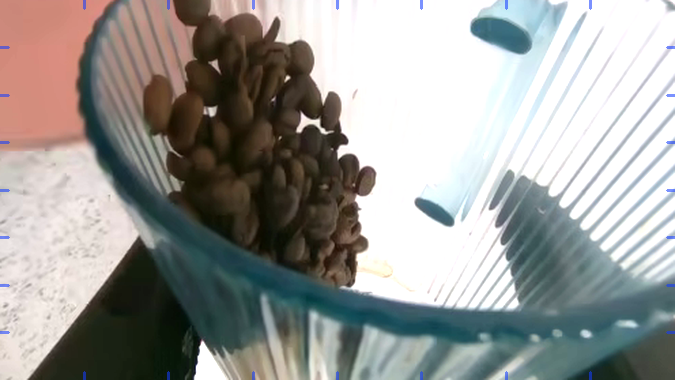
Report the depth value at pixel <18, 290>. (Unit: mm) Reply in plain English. The camera depth at pixel <18, 290> is 196 mm.
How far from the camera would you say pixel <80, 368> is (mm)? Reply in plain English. The camera sees pixel <80, 368> at a depth of 65 mm.
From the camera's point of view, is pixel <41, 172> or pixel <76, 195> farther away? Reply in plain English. When pixel <76, 195> and pixel <41, 172> are compared by camera distance, the farther is pixel <76, 195>.
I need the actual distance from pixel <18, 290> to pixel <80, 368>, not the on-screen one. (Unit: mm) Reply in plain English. distance from pixel <18, 290> to pixel <80, 368> is roughly 170 mm
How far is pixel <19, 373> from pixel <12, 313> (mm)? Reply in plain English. Between pixel <19, 373> and pixel <12, 313>, the distance is 47 mm.
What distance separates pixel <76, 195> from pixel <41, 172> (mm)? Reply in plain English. The vector from pixel <76, 195> to pixel <41, 172> has a length of 30 mm.
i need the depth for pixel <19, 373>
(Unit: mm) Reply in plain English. Pixel <19, 373> has a depth from the camera of 221 mm.
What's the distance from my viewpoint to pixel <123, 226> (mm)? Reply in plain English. From the viewpoint of this photo, pixel <123, 226> is 260 mm away.
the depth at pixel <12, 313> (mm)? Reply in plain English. The z-distance from the camera to pixel <12, 313> is 198 mm.
